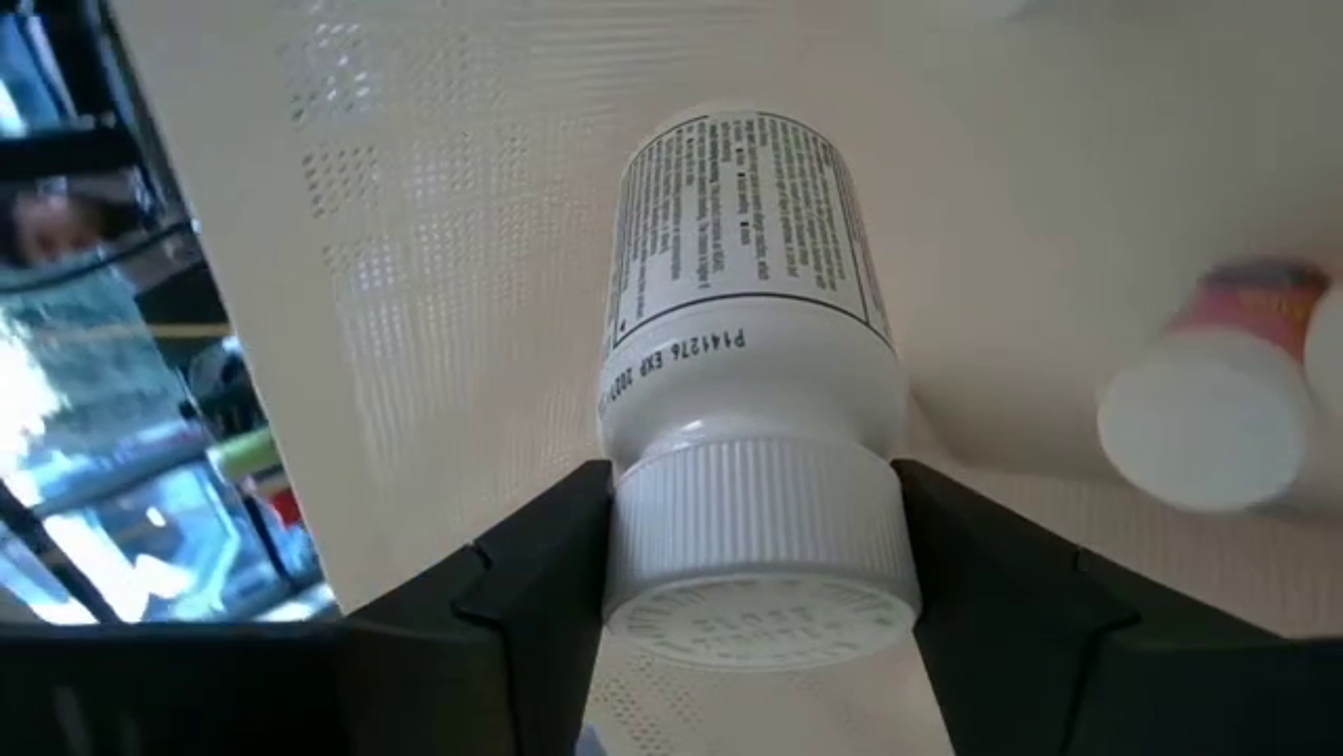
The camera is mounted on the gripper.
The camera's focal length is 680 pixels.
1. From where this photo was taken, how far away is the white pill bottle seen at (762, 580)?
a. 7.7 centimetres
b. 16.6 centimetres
a. 7.7 centimetres
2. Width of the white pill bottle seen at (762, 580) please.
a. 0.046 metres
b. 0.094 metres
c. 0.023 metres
a. 0.046 metres
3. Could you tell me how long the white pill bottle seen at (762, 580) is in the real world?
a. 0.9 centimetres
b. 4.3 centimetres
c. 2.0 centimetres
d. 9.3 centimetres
d. 9.3 centimetres
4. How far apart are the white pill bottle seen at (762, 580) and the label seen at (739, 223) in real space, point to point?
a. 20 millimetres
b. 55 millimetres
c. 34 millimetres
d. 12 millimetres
b. 55 millimetres
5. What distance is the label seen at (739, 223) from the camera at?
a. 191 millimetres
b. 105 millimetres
b. 105 millimetres
